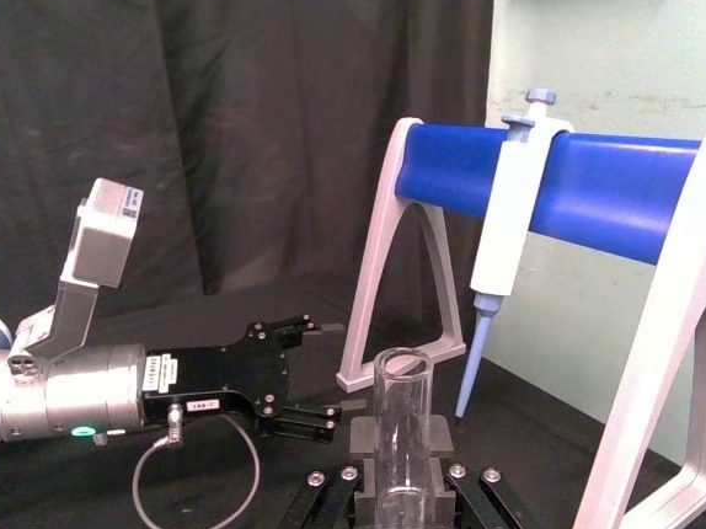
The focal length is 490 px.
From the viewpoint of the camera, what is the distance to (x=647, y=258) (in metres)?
0.268

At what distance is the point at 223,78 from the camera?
668mm

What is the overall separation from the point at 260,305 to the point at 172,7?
0.404m

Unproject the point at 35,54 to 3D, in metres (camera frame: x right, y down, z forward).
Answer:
(-0.360, -0.238, 0.557)

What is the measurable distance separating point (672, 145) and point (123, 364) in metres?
0.350

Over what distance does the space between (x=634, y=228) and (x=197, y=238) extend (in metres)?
0.595

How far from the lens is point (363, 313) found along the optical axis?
0.512 m

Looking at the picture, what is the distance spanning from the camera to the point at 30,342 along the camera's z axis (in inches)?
10.74

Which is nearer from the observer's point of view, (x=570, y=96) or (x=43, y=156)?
(x=43, y=156)

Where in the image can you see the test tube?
[402,405]

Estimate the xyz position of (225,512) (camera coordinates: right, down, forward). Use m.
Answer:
(-0.098, 0.191, 0.368)

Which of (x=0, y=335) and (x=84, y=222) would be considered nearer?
(x=84, y=222)

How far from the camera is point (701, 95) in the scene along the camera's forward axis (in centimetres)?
57.3

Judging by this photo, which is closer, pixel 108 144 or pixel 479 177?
pixel 479 177

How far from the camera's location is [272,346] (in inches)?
14.34

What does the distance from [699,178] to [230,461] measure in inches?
15.55

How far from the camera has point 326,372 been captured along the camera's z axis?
0.551 metres

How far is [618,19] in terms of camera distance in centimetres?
63.7
